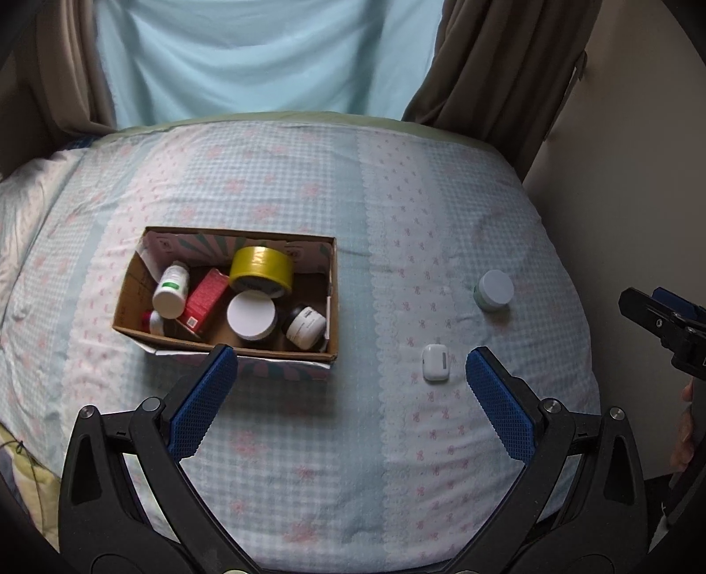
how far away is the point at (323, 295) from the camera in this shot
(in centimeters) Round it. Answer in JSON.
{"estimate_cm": 42}
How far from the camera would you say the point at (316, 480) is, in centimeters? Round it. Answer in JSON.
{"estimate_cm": 28}
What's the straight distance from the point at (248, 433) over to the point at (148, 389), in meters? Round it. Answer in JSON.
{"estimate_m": 0.18}
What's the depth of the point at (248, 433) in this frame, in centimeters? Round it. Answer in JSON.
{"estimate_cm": 30}
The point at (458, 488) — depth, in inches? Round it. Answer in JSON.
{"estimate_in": 11}
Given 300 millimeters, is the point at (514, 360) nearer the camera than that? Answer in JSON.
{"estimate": false}
